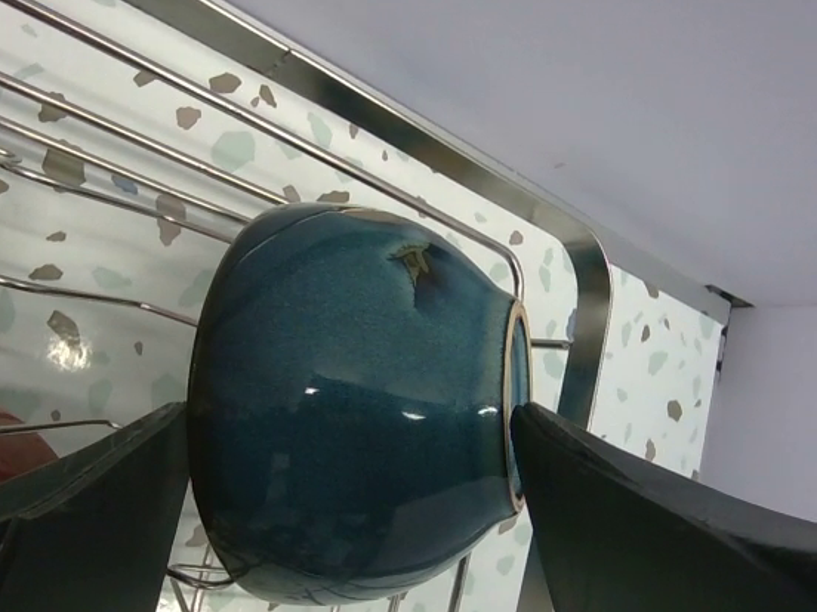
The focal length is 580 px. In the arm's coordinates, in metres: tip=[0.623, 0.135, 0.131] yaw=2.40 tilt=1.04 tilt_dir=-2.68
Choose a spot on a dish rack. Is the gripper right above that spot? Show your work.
Dish rack: at (200, 578)
Going straight down, the gripper lands at: (349, 413)
Offset right in the picture ≈ -0.005 m
Offset up in the picture ≈ -0.073 m
Picture right, in the arm's axes = (cos(yaw), sin(yaw)) = (cos(2.40), sin(2.40)) = (-0.737, 0.675)
Picture up, in the arm's axes = (-sin(yaw), cos(yaw)) = (-0.675, -0.737)
Move = offset right × picture right + offset up × picture up = -0.005 × (-0.737, 0.675) + (-0.073) × (-0.675, -0.737) = (0.053, 0.050) m
Goal = tip + move = (0.623, 0.135) + (0.053, 0.050) = (0.676, 0.185) m
Length of the move = √(0.053² + 0.050²) = 0.073 m
Lined up (within 0.02 m)? 0.073 ≥ 0.02, so no
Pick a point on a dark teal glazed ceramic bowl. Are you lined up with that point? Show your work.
Dark teal glazed ceramic bowl: at (361, 359)
Going straight down, the gripper lands at: (349, 413)
Offset right in the picture ≈ -0.009 m, ignoring height (the point only appears right of the landing spot because of the viewpoint)
Offset up in the picture ≈ 0.013 m
Picture right, in the arm's axes = (cos(yaw), sin(yaw)) = (cos(2.40), sin(2.40)) = (-0.737, 0.675)
Picture up, in the arm's axes = (-sin(yaw), cos(yaw)) = (-0.675, -0.737)
Move = offset right × picture right + offset up × picture up = -0.009 × (-0.737, 0.675) + 0.013 × (-0.675, -0.737) = (-0.002, -0.016) m
Goal = tip + move = (0.623, 0.135) + (-0.002, -0.016) = (0.621, 0.119) m
Length of the move = √((-0.002)² + (-0.016)²) = 0.016 m
Lined up (within 0.02 m)? 0.016 < 0.02, so yes
